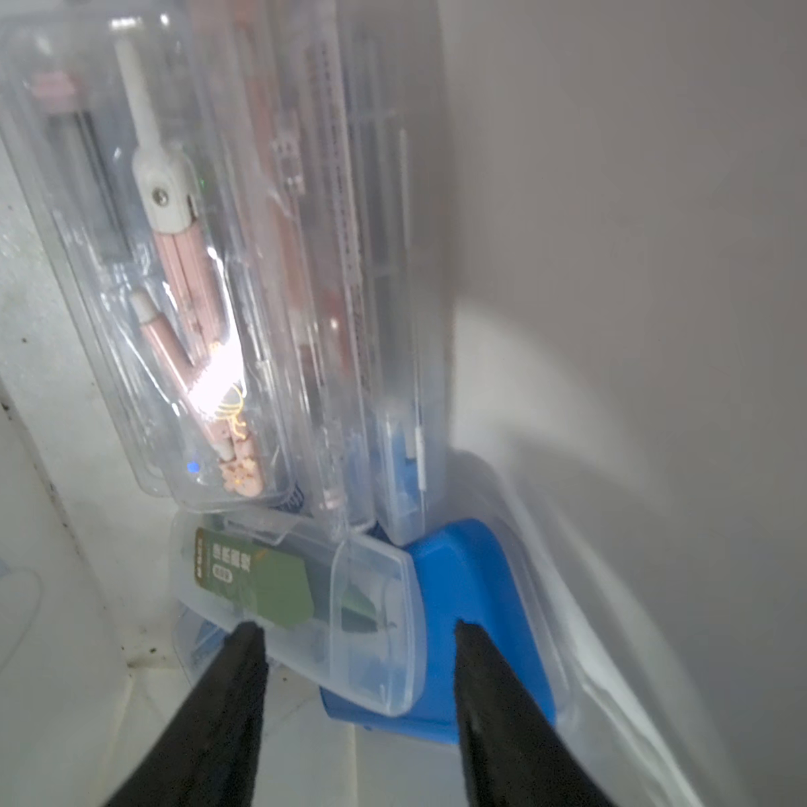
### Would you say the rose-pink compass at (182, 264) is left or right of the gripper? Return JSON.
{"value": "left"}

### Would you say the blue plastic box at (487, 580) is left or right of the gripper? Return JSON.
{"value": "right"}

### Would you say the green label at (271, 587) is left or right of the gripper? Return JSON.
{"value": "left"}

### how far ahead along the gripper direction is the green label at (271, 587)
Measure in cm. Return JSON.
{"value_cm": 4.6}

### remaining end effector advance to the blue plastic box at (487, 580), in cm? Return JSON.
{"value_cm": 2.3}

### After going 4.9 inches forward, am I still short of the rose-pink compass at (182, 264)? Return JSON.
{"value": false}

